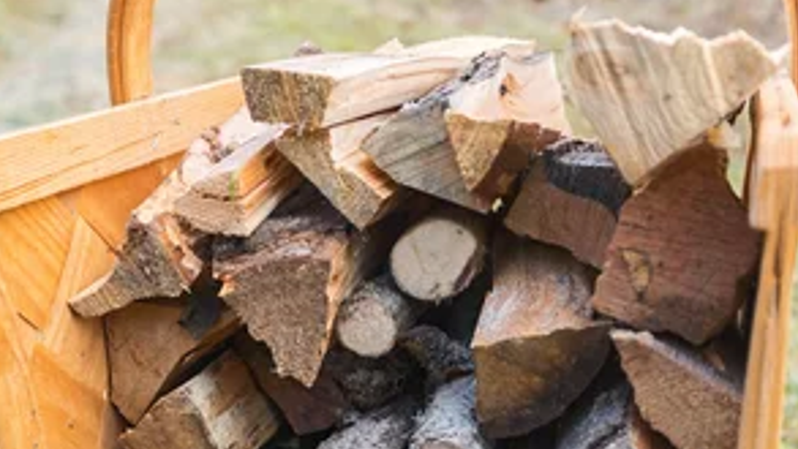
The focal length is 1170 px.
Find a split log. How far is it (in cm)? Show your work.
Position in the image: (358, 80)
Edge pixels: (246, 102), (529, 44)
Apparent size = √((529 - 246)² + (102 - 44)²) = 289 px
Physical size ≈ 14.3 cm
Distance from the camera = focal length · physical size / apparent size = 1170 · 14.3 / 289 = 57.9 cm
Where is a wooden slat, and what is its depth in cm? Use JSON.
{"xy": [72, 151], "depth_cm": 58.8}
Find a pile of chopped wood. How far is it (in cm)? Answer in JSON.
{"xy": [442, 420], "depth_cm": 58.8}
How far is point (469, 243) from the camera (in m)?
0.604
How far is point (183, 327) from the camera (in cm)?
61.4
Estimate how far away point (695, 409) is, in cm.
49.8
